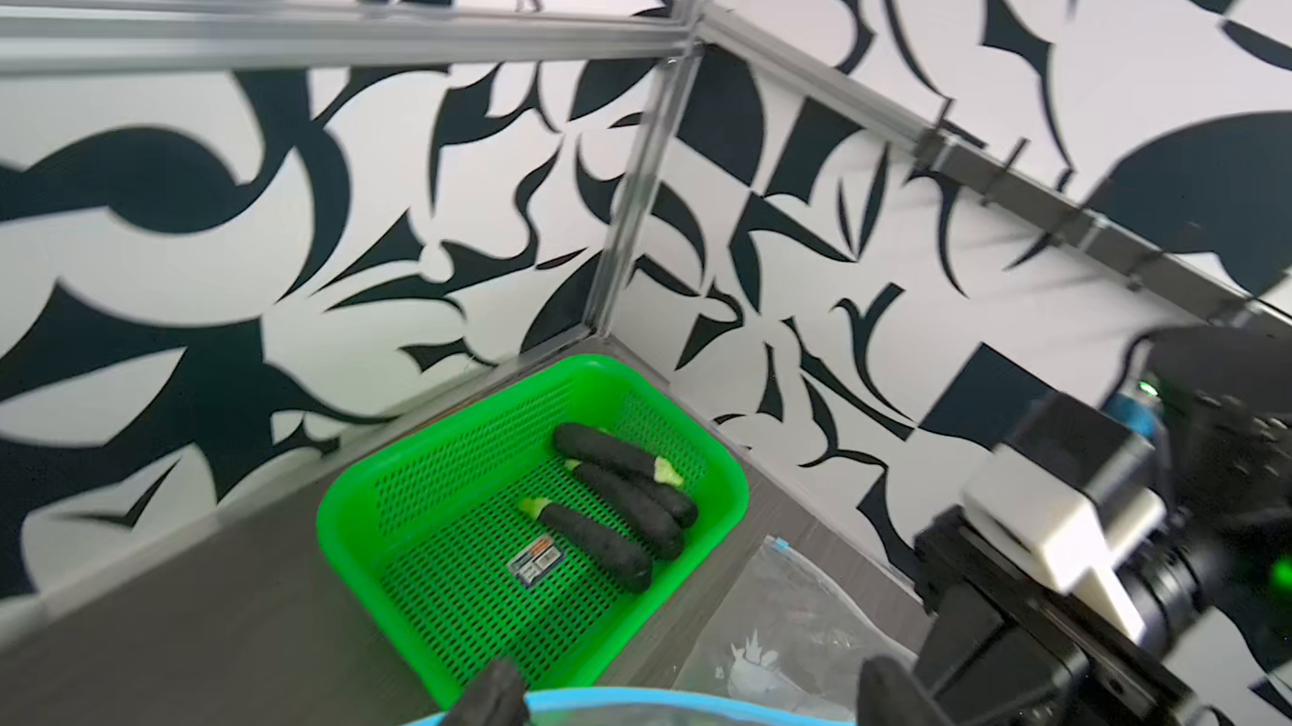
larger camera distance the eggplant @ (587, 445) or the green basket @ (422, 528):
the eggplant
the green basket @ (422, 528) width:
25.2 cm
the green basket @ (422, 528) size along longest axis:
36.4 cm
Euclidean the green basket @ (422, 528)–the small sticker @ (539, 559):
11.5 cm
